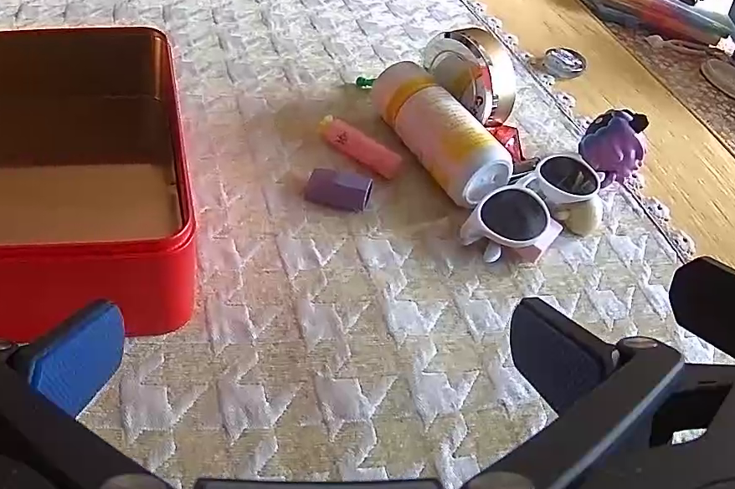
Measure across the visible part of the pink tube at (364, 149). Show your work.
True size ≈ 6.1 cm
Edges: (320, 122), (399, 171)
Apparent size = √((399 - 320)² + (171 - 122)²) = 93 px
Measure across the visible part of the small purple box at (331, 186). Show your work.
True size ≈ 3.6 cm
Edges: (308, 181), (368, 196)
Apparent size = √((368 - 308)² + (196 - 181)²) = 62 px
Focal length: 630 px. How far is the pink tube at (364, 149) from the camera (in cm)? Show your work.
Distance = focal length · true size / apparent size = 630 · 6.1 / 93 = 41.3 cm
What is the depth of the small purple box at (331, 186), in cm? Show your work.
Distance = focal length · true size / apparent size = 630 · 3.6 / 62 = 36.6 cm
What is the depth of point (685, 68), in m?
0.653
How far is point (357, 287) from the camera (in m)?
0.320
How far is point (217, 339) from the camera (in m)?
0.284
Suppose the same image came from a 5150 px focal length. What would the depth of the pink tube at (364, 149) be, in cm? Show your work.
Distance = focal length · true size / apparent size = 5150 · 6.1 / 93 = 337.8 cm
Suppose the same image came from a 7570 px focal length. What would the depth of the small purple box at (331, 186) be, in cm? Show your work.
Distance = focal length · true size / apparent size = 7570 · 3.6 / 62 = 439.5 cm
